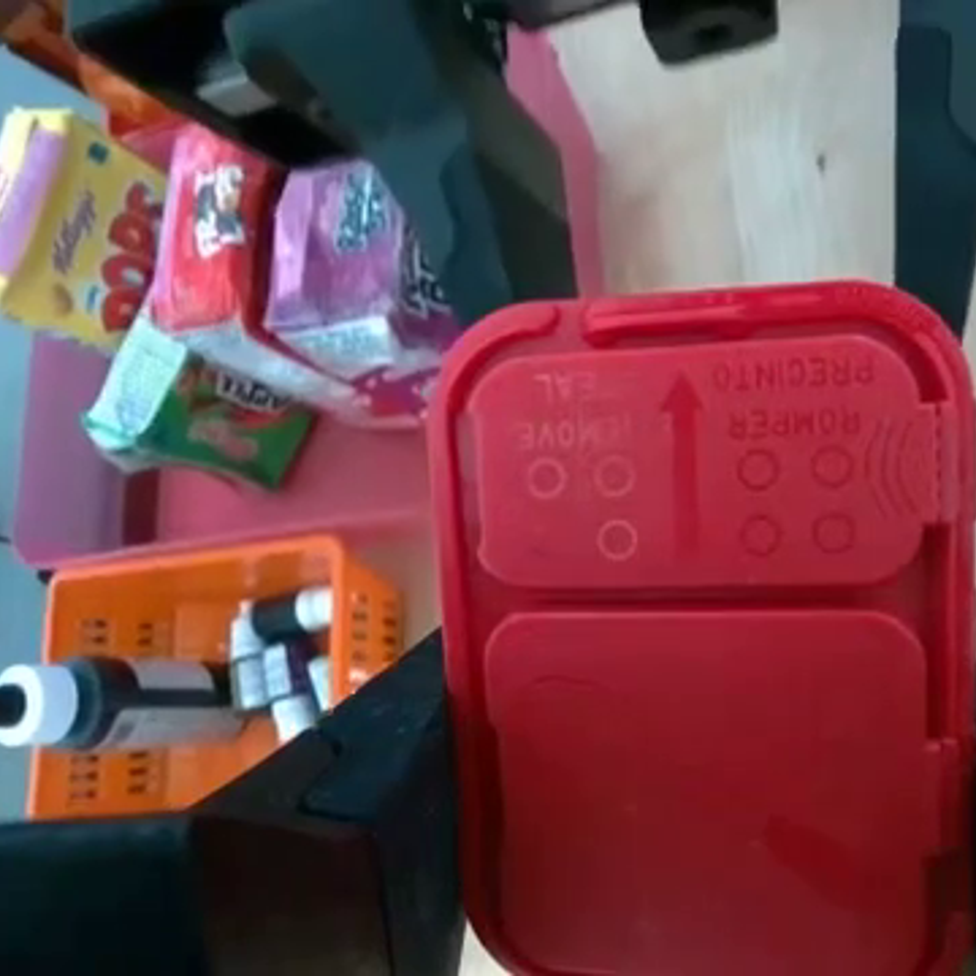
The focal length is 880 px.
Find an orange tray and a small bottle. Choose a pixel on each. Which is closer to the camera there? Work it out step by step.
Orange tray: pixel (150, 605), depth: about 38.2 cm
Small bottle: pixel (90, 703), depth: about 30.9 cm
Compare the depths: 30.9 < 38.2
Closer: small bottle
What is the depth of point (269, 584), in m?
0.360
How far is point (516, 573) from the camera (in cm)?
7.4
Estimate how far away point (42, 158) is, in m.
0.308
